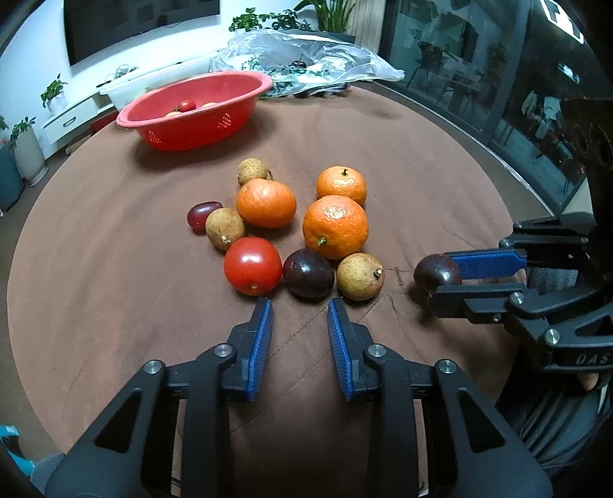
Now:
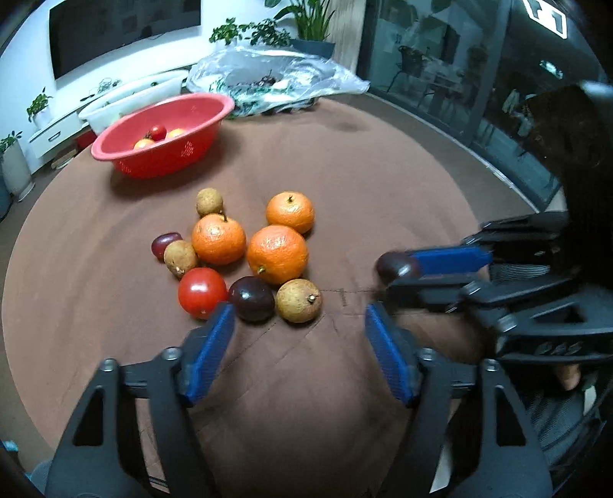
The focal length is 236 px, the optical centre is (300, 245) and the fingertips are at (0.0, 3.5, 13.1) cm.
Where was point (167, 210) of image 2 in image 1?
[201, 181]
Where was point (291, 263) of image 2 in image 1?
[356, 235]
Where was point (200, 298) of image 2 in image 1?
[252, 270]
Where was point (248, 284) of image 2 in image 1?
[306, 257]
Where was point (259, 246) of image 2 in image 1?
[322, 214]
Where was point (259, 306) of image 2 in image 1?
[318, 281]
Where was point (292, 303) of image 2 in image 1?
[359, 277]
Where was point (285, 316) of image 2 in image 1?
[347, 293]
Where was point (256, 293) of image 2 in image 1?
[316, 267]
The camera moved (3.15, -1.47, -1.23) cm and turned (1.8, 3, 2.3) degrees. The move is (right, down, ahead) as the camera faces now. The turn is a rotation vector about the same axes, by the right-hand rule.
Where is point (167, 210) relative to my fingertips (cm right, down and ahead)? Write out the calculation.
Same point in image 1: (201, 181)
Lens distortion: too large to triangulate
Estimated depth ≈ 22.0 cm
Right of the camera ≈ -14.1 cm
Down from the camera ≈ -3.8 cm
From the fingertips = (right, down, depth) - fingertips = (-14.1, -3.8, 22.0) - (0.0, 3.5, 13.1) = (-14.1, -7.3, 8.9) cm
Is that point where the fingertips would close? no
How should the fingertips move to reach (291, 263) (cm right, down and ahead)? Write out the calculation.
Same point in image 1: (356, 235)
Lens distortion: small
With the camera's turn undone = (356, 235) rotated by (-1.8, -3, -2.3) degrees = (343, 241)
Shift in x = 343 - 291 = 52 px
Pixels from centre = 343 - 300 = 43 px
Depth = (focal length × move right - pixels from centre × move ahead) / shift = (236 × 3.15 - 43 × (-1.23)) / 52 = (743.4 - (-52.89)) / 52 = 796.29 / 52 = 15.3 cm
Right of the camera = (x - centre x) × depth / focal length = (291 - 300) × 15.3 / 236 = -0.6 cm
Down from the camera = (y - centre y) × depth / focal length = (263 - 245) × 15.3 / 236 = 1.2 cm
From the fingertips = (right, down, depth) - fingertips = (-0.6, 1.2, 15.3) - (0.0, 3.5, 13.1) = (-0.6, -2.3, 2.2) cm
Is that point where the fingertips would close? no
